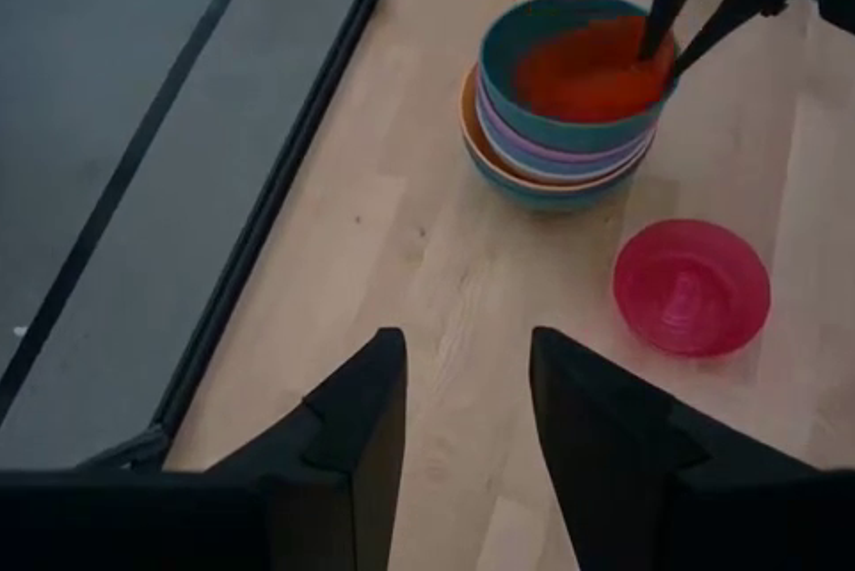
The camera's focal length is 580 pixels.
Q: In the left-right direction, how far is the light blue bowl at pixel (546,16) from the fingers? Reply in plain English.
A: To be in line with the light blue bowl at pixel (546,16), the fingertips should slide 9.1 cm to the right.
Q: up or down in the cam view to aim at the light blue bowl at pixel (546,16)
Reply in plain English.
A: For the jaws to point directly at the light blue bowl at pixel (546,16), the camera frame direction is up.
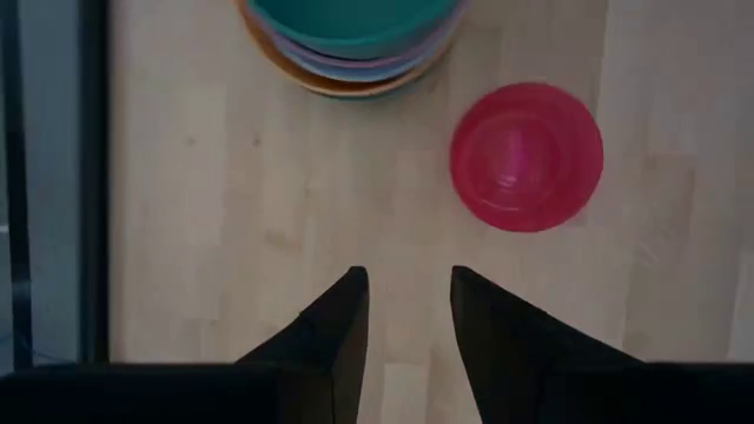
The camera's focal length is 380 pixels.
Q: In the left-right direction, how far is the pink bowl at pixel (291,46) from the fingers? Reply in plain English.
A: To be in line with the pink bowl at pixel (291,46), the fingertips should slide 6.4 cm to the left.
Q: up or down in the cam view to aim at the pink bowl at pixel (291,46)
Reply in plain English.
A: For the jaws to point directly at the pink bowl at pixel (291,46), the camera frame direction is up.
